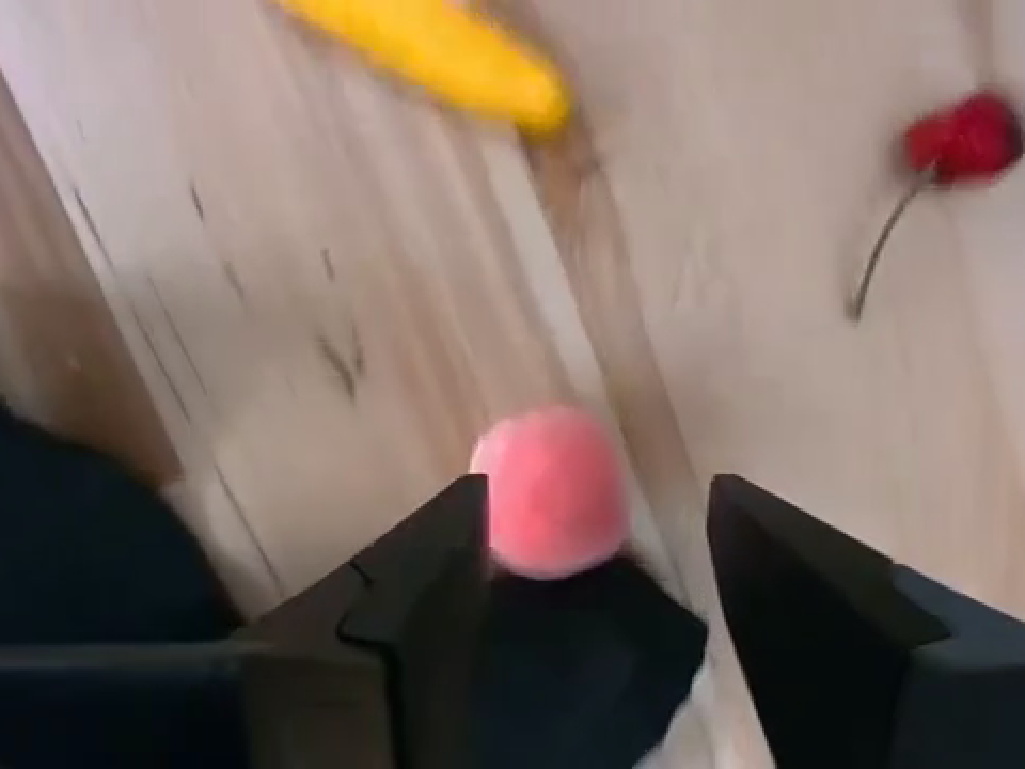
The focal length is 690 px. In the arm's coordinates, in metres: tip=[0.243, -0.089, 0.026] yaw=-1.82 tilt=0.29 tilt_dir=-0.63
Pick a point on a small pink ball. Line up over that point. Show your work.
Small pink ball: at (549, 492)
Spot straight below the gripper: (583, 473)
Offset right in the picture ≈ -0.008 m
Offset up in the picture ≈ -0.003 m
Picture right, in the arm's axes = (cos(yaw), sin(yaw)) = (cos(-1.82), sin(-1.82)) = (-0.247, -0.969)
Picture up, in the arm's axes = (-sin(yaw), cos(yaw)) = (0.969, -0.247)
Move = offset right × picture right + offset up × picture up = -0.008 × (-0.247, -0.969) + (-0.003) × (0.969, -0.247) = (-0.001, 0.008) m
Target = tip + move = (0.243, -0.089) + (-0.001, 0.008) = (0.242, -0.081) m
Distance to move = √((-0.001)² + 0.008²) = 0.008 m
Lined up already (within 0.02 m)? 0.008 < 0.02, so yes
